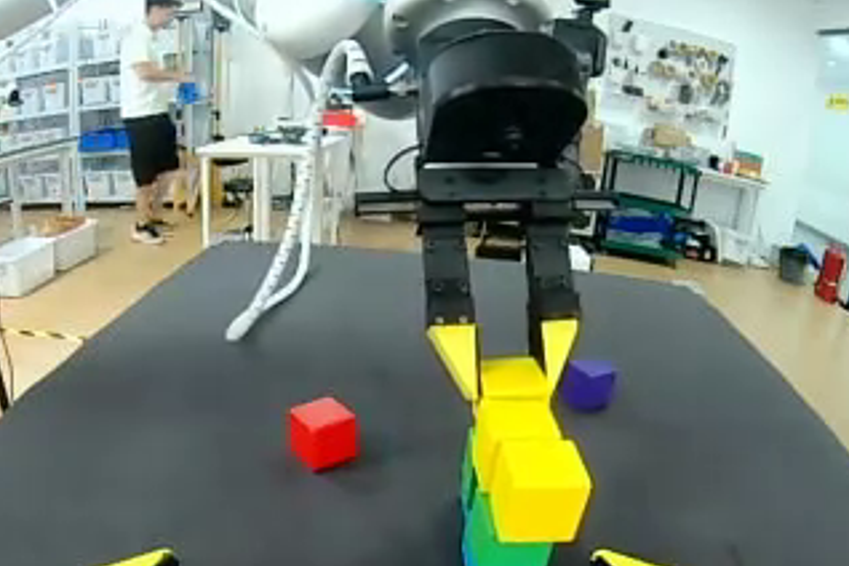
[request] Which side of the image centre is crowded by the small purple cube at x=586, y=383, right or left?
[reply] Right
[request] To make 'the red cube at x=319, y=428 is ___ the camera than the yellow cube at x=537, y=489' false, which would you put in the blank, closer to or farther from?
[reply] Closer to
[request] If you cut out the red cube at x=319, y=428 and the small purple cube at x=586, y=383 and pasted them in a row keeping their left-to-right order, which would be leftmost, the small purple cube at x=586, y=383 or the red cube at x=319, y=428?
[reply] The red cube
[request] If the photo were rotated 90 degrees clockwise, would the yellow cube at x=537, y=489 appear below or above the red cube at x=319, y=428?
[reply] Below
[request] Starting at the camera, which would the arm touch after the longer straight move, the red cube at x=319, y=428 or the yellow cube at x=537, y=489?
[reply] The red cube
